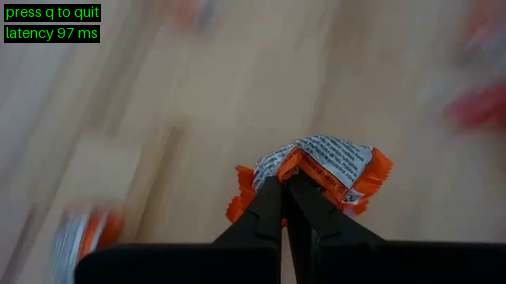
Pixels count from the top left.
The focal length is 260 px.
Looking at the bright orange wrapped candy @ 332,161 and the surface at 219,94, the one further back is the surface at 219,94.
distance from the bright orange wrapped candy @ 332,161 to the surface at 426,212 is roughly 8 cm
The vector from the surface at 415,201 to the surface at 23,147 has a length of 24 cm.
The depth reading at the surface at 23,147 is 16 cm.
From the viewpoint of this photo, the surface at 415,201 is 14 cm away.
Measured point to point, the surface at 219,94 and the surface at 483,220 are 17 cm apart.
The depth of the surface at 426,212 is 14 cm.
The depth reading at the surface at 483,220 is 14 cm.
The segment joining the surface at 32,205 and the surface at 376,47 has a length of 23 cm.
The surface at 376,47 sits 16 cm from the camera.
